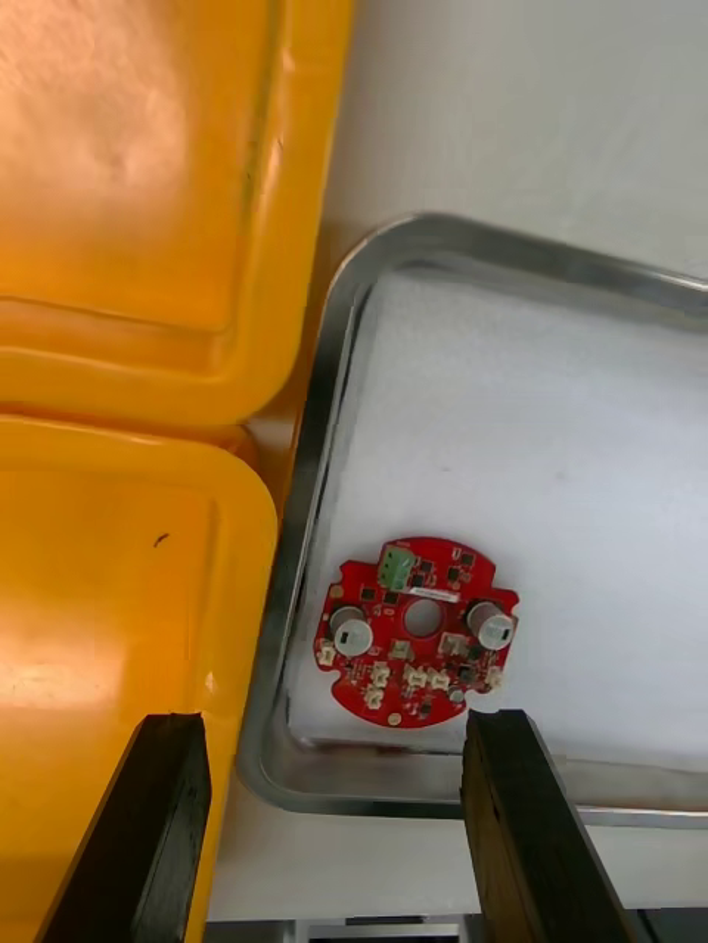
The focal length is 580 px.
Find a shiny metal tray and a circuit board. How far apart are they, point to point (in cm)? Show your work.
Shiny metal tray: at (269, 755), depth ≈ 25.8 cm
Circuit board: at (413, 634), depth ≈ 26.1 cm
Offset in the image plane ≈ 8.4 cm
Depth offset = 26.1 - 25.8 = 0.3 cm
Total distance = sqrt(offset in the image plane^2 + depth offset^2) = sqrt(8.4^2 + 0.3^2) = 8.4 cm
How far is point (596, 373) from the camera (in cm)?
24.4
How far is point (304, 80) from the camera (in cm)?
14.0
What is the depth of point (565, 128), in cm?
21.6
